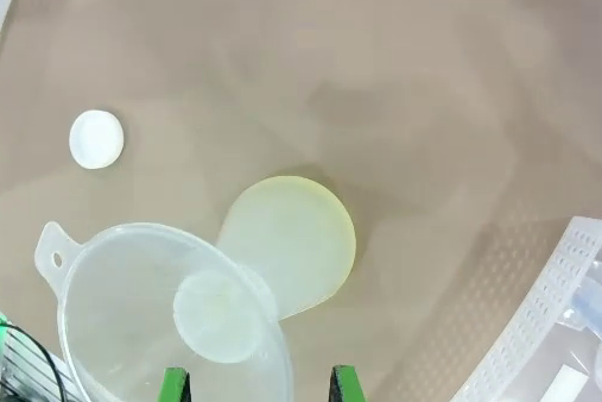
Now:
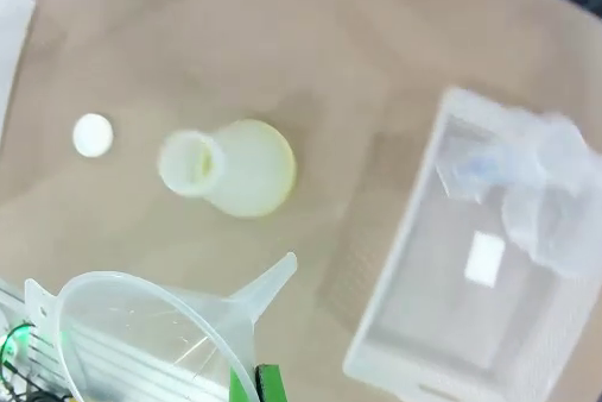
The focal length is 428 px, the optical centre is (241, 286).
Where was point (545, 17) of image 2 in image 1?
out of view
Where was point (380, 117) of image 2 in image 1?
[500, 204]
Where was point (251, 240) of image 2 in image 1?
[297, 326]
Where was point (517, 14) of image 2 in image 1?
out of view
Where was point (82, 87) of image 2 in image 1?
[89, 67]
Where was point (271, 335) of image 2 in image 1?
out of view
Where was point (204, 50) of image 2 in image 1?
[274, 48]
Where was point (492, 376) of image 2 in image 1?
out of view
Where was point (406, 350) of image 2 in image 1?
out of view
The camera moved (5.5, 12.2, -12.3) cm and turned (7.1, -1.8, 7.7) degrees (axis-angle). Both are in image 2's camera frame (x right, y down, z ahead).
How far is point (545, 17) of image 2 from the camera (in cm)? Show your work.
In image 1: out of view, so can't triangulate
Estimated depth: about 32.1 cm
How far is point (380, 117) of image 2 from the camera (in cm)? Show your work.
In image 1: (500, 204)
Lens distortion: too large to triangulate
Estimated depth: about 40.7 cm
